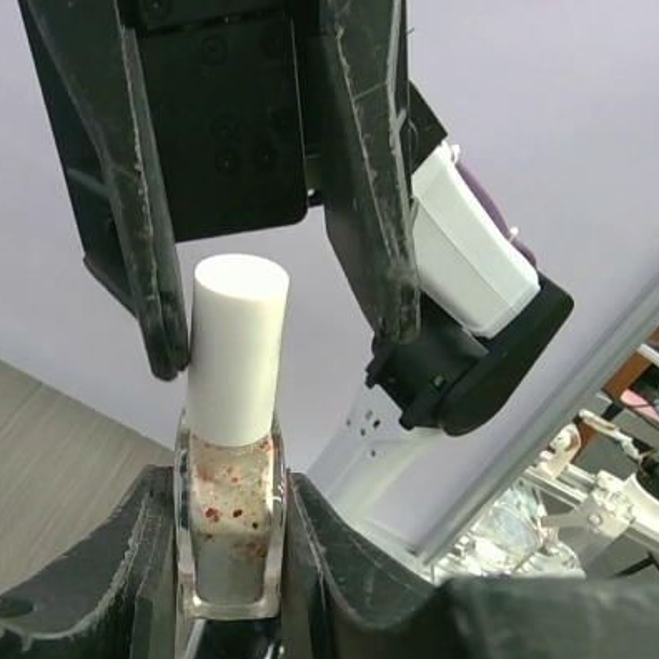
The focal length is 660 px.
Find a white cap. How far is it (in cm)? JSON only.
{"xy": [238, 288], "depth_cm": 10.1}
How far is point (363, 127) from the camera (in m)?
0.112
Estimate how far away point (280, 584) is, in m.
0.124
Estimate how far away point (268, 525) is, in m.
0.119
